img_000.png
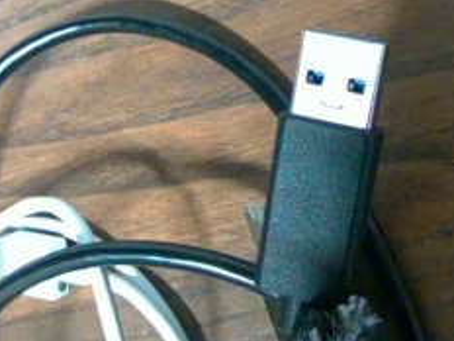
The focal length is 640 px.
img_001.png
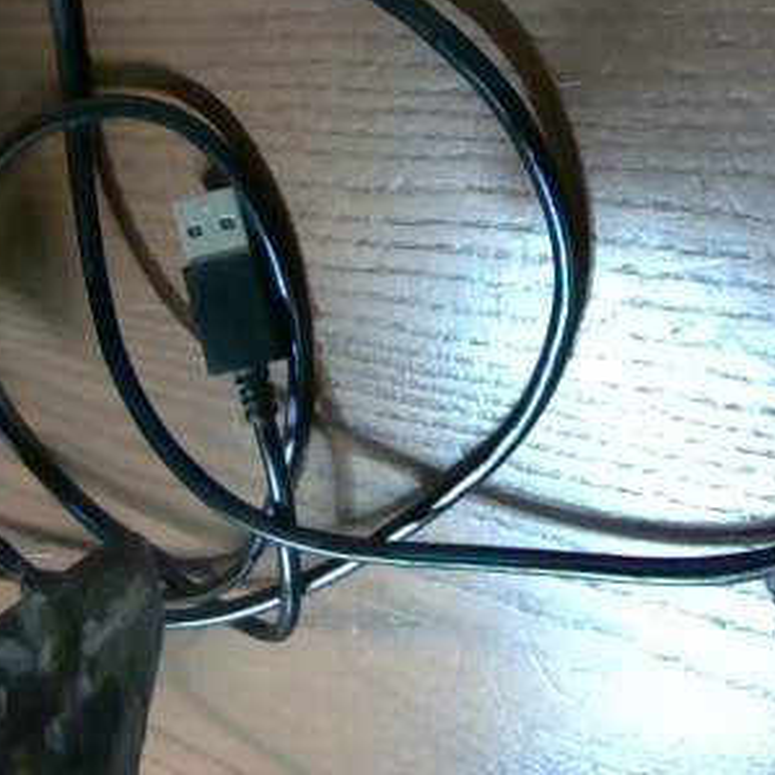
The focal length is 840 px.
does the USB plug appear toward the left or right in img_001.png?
left

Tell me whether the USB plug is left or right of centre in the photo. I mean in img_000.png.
right

